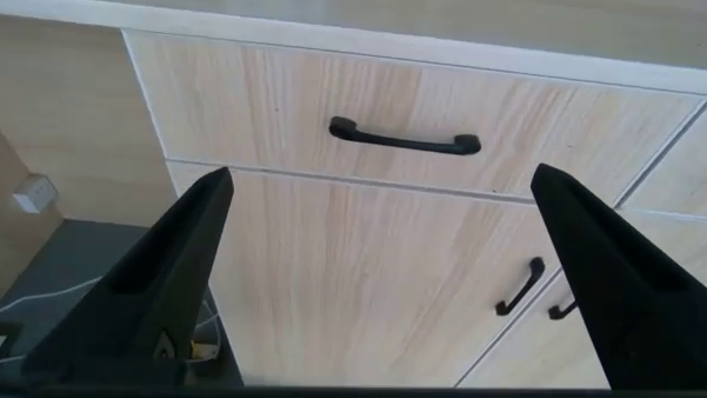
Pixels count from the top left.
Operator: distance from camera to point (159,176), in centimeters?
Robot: Looks like 114.0 centimeters.
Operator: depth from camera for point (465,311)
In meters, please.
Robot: I'd say 0.600 meters.
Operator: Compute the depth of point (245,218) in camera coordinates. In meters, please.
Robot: I'd estimate 0.420 meters.
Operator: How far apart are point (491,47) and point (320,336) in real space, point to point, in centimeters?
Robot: About 56.2 centimeters apart.
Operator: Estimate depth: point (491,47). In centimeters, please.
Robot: Roughly 29.4 centimeters.
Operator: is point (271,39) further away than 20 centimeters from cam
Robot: yes
